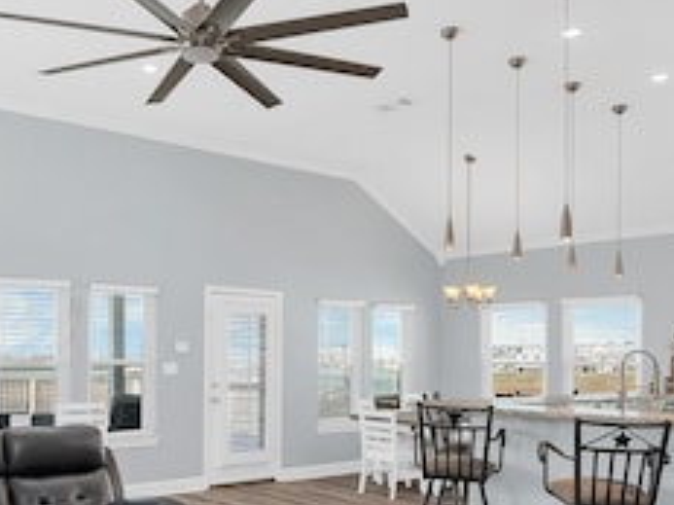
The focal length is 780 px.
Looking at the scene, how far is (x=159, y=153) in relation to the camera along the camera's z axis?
752 cm

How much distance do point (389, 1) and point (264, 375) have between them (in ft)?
14.5

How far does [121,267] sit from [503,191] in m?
4.26

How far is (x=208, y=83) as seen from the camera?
255 inches

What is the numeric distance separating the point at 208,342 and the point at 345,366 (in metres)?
2.01

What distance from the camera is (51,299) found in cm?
657

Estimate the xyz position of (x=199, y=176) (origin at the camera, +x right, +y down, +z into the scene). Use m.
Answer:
(-1.43, -0.72, 7.82)

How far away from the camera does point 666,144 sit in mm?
7710

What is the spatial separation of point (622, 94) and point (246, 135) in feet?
10.7

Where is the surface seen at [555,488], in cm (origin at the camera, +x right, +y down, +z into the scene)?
(109, 124, 413)

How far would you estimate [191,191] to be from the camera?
25.3ft

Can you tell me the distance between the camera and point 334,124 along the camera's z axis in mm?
7666

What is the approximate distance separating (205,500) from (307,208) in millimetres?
3452

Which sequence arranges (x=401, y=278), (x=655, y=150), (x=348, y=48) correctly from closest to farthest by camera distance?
(x=348, y=48), (x=655, y=150), (x=401, y=278)

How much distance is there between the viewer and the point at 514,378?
9.99 metres

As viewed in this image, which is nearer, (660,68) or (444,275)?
(660,68)

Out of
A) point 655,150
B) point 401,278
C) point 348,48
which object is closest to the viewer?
point 348,48

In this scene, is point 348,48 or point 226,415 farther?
point 226,415

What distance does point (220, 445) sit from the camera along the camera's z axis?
7779 mm

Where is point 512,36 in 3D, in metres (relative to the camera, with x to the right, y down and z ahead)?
(1.11, -1.41, 5.84)

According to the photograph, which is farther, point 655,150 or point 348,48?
point 655,150

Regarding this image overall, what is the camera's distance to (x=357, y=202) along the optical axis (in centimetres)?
940

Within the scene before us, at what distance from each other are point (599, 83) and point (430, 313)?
13.8 ft
